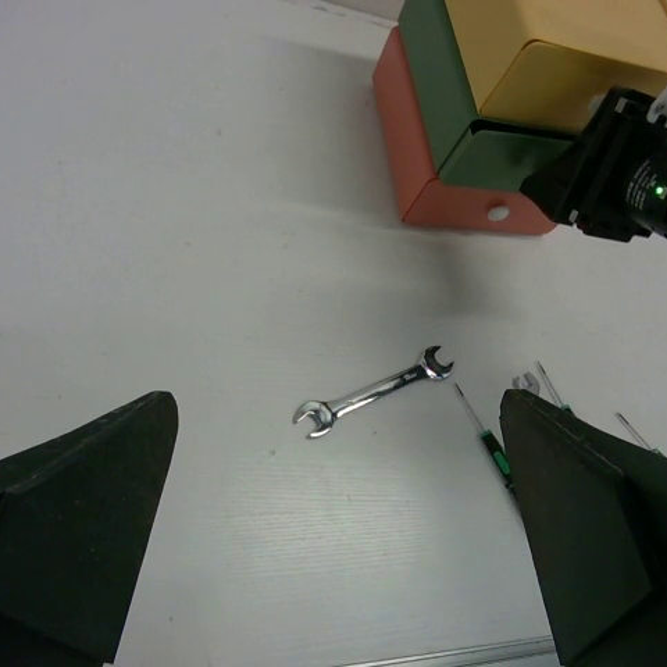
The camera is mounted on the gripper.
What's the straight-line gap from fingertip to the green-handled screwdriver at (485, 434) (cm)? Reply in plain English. Straight-line range from the fingertips to the green-handled screwdriver at (485, 434): 34.4 cm.
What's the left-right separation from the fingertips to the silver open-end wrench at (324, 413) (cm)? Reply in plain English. To line the gripper up with the silver open-end wrench at (324, 413), it needs to move 2.0 cm left.
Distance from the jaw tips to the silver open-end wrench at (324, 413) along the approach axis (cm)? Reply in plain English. The fingertips would come level with the silver open-end wrench at (324, 413) after a forward move of 14.2 cm.
